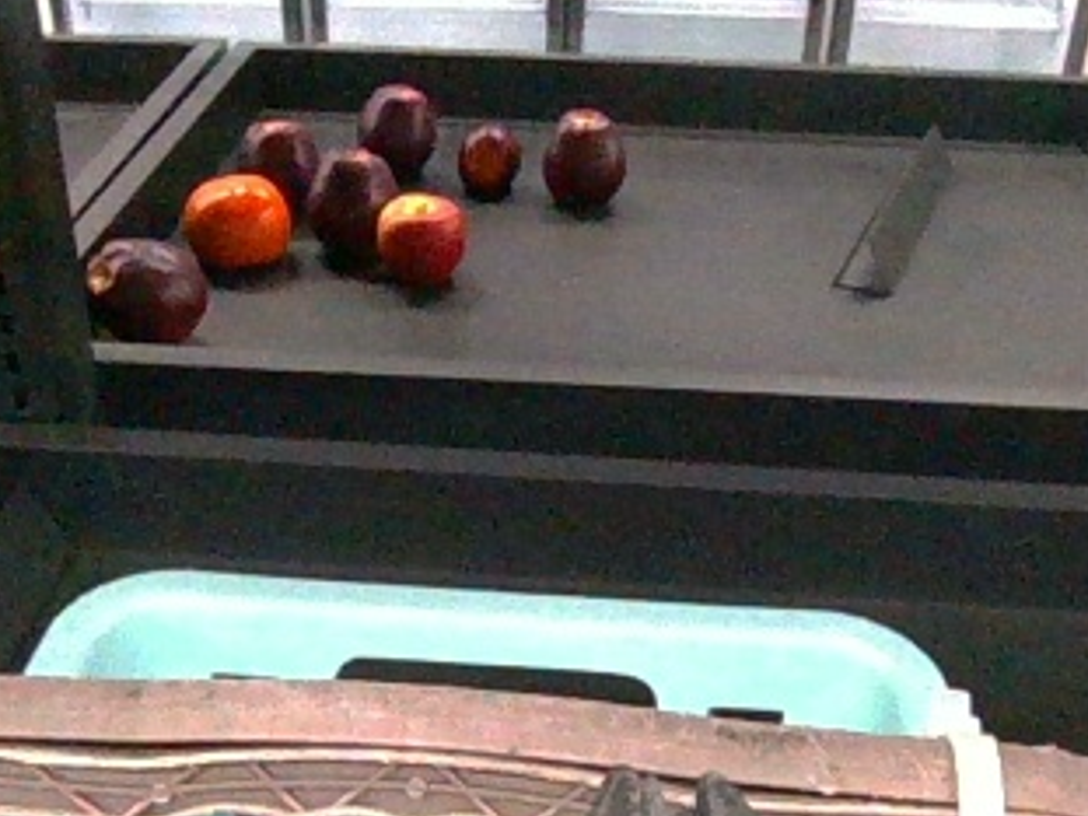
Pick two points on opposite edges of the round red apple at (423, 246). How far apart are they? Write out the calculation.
True span ≈ 7.5 cm
Opposite edges: (423, 194), (423, 285)
Span in pixels = 285 − 194 = 91 px
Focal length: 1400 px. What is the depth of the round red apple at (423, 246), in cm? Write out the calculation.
Distance from the camera = focal length × true span ÷ span in pixels = 1400 × 7.5 ÷ 91 = 115.4 cm
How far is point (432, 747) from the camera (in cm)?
24.5
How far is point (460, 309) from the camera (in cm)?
113.4
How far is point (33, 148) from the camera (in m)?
0.728
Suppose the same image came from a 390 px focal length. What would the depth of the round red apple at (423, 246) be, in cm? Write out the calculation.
Distance from the camera = focal length × true span ÷ span in pixels = 390 × 7.5 ÷ 91 = 32.1 cm
